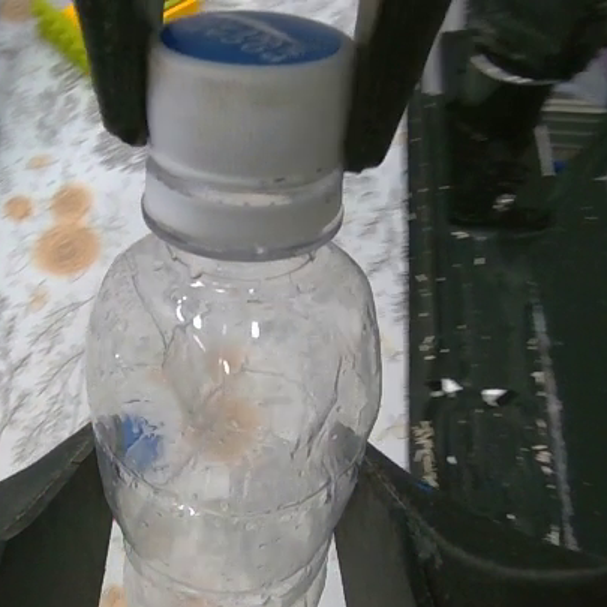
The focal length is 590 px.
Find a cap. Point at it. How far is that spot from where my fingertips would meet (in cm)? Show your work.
Where the fingertips would meet: at (224, 436), depth ≈ 14.9 cm
Cap: at (249, 89), depth ≈ 7.2 cm
Forward = object depth − fingertip depth = 7.2 − 14.9 = -7.7 cm
Right of the fingertips ≈ 0.4 cm
Down from the fingertips ≈ -5.2 cm
Distance = √(forward² + right² + down²) = √((-7.7)² + 0.4² + (-5.2)²) = 9.3 cm
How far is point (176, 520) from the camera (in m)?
0.109
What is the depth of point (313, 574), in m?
0.128
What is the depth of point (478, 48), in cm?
37.4
